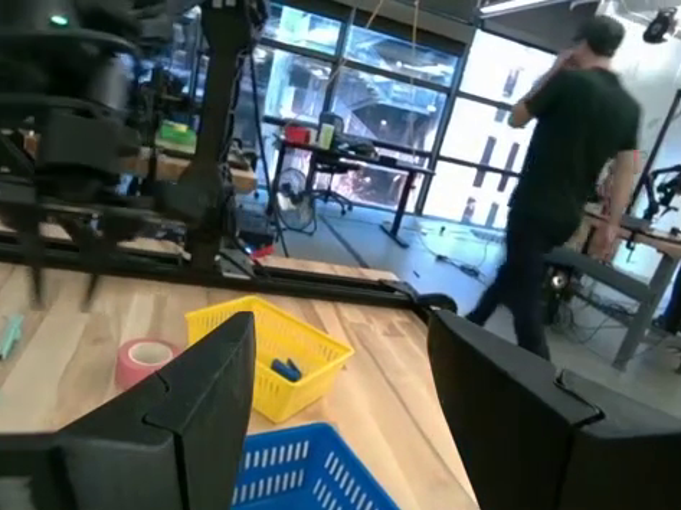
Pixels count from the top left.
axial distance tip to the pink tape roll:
31.5 centimetres
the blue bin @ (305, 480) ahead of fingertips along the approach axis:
18.6 centimetres
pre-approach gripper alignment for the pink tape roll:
Left: 17.7 centimetres and down: 20.4 centimetres
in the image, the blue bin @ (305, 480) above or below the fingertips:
Below
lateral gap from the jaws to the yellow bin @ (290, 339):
Left: 3.3 centimetres
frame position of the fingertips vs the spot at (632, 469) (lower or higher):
Higher
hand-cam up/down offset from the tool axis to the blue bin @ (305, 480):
Down: 23.7 centimetres
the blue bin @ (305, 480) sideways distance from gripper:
Left: 1.4 centimetres
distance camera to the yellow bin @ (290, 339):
53.7 centimetres
